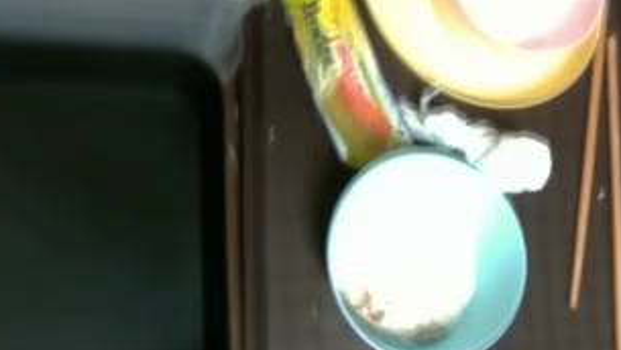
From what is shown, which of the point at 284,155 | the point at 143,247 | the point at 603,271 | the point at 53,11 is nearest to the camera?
the point at 53,11

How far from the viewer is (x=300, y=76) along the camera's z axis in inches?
16.48

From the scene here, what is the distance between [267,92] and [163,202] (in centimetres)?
9.0

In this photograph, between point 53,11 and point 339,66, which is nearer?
point 53,11

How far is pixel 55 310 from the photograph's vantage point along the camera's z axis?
14.03 inches

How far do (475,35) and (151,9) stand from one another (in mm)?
200

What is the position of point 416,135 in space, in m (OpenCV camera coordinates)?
(0.068, -0.025, 0.418)

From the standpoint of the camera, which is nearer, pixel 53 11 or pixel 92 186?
pixel 53 11

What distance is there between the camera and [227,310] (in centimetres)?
37.2

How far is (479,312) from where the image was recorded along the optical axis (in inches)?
15.03

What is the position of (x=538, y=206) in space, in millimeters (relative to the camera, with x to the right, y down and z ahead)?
(156, 21, 436)

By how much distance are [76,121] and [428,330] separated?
0.750 feet

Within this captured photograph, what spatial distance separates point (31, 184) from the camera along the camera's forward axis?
1.209ft

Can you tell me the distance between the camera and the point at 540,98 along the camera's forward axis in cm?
43.2

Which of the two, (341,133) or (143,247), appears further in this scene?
(341,133)

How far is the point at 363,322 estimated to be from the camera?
1.209 feet

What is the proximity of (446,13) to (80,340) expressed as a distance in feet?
0.941

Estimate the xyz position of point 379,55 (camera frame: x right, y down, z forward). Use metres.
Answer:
(0.046, -0.076, 0.433)

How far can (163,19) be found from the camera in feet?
1.088

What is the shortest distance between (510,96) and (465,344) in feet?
0.567

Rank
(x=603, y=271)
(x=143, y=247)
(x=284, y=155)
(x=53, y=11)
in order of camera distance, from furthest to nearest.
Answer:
(x=603, y=271) > (x=284, y=155) > (x=143, y=247) > (x=53, y=11)

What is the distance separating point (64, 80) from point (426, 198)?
21.0 cm

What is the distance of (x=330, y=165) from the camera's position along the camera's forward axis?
41.0 cm
